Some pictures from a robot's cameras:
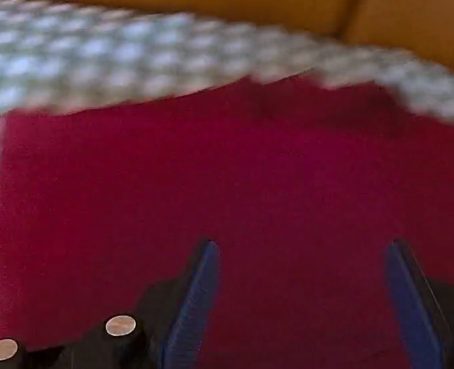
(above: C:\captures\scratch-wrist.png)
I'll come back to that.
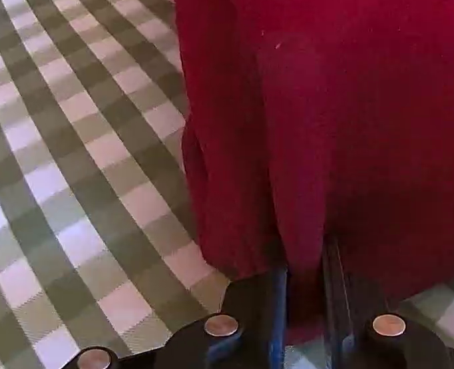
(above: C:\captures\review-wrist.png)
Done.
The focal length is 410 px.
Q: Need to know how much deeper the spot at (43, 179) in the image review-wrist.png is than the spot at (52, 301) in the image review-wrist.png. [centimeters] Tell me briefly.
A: Around 2.6 centimeters, I think.
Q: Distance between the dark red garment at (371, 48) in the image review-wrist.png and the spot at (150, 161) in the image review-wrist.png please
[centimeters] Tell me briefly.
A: Best guess: 10.2 centimeters.
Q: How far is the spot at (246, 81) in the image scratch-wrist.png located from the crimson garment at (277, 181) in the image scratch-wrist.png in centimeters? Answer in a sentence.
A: I'd say 8.8 centimeters.
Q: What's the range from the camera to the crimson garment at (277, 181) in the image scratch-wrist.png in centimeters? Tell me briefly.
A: Approximately 25.0 centimeters.
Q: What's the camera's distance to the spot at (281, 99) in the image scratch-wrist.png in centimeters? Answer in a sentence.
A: That's 28.9 centimeters.
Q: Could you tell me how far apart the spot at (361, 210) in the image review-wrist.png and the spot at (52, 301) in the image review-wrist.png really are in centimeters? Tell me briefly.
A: Around 11.5 centimeters.
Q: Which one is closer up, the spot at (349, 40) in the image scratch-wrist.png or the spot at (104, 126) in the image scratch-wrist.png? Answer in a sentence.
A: That's the spot at (104, 126) in the image scratch-wrist.png.
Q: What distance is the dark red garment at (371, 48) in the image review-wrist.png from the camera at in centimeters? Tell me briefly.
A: 11.7 centimeters, roughly.
